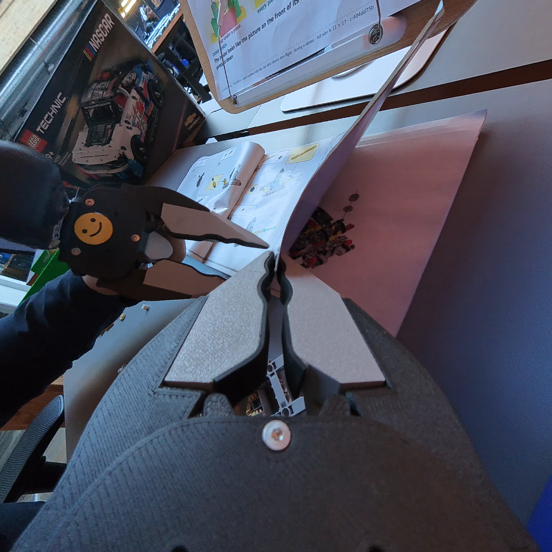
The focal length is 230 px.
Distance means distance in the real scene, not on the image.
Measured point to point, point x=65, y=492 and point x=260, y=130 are 48.9cm apart.
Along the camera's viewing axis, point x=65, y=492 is 4.5cm out.
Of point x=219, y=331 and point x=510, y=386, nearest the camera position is point x=219, y=331.
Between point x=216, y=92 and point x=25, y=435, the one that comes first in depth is point x=216, y=92.
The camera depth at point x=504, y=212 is 14.9cm.
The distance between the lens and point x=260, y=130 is 42.4cm.
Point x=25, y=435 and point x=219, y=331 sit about 68.8cm from each other.
